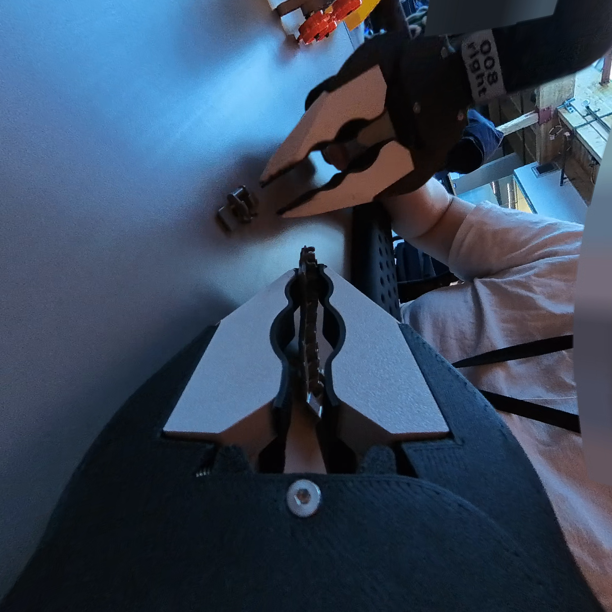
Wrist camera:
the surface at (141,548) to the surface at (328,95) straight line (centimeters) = 20.1
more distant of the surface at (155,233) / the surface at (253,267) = surface at (253,267)
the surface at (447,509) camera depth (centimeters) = 4.9
